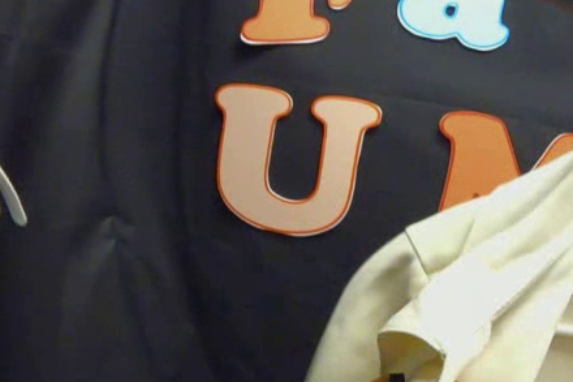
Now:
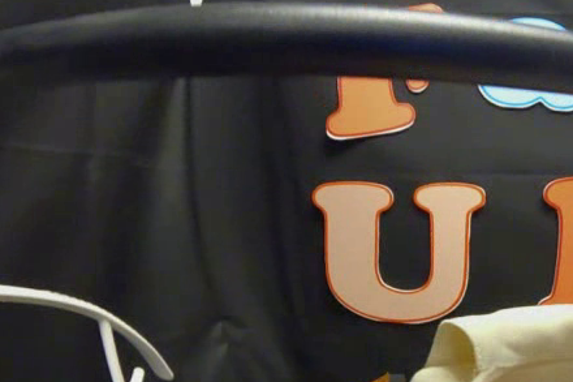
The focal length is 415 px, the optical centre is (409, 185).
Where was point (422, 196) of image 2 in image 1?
[320, 107]
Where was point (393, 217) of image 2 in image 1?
[289, 124]
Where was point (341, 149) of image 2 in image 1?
[252, 53]
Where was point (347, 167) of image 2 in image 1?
[254, 71]
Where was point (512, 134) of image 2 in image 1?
[421, 62]
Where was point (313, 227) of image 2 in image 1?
[212, 127]
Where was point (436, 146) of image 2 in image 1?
[345, 63]
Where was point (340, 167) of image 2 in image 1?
[248, 71]
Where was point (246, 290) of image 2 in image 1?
[139, 186]
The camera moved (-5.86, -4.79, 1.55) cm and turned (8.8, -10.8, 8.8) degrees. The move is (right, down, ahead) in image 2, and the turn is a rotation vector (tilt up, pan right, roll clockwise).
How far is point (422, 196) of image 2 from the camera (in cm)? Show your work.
In image 1: (320, 107)
Lens distortion: too large to triangulate
Depth ≈ 74.8 cm
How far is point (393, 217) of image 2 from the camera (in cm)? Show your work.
In image 1: (289, 124)
Lens distortion: too large to triangulate
Depth ≈ 75.5 cm
